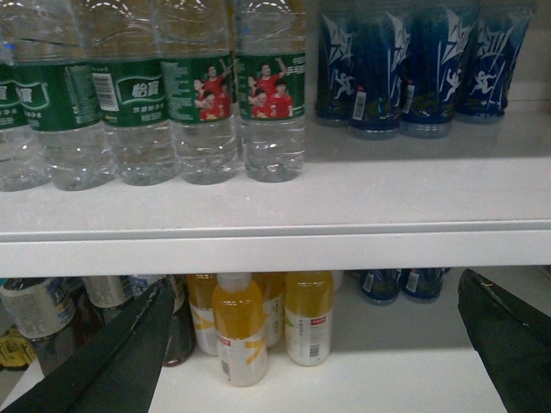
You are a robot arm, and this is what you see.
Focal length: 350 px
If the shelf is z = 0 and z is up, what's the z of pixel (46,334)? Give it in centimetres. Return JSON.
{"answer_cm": 10.4}
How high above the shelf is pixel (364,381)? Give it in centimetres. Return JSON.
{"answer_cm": 0.0}
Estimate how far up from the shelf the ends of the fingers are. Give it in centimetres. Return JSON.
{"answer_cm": 37.8}
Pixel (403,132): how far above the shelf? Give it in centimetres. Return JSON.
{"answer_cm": 30.1}
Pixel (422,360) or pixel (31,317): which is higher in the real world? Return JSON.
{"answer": "pixel (31,317)"}
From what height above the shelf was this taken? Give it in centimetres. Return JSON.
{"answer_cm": 45.0}
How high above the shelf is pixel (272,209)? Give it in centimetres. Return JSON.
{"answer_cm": 29.8}
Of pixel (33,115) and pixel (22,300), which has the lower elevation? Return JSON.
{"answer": "pixel (22,300)"}
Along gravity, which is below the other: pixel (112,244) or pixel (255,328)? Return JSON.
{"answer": "pixel (255,328)"}
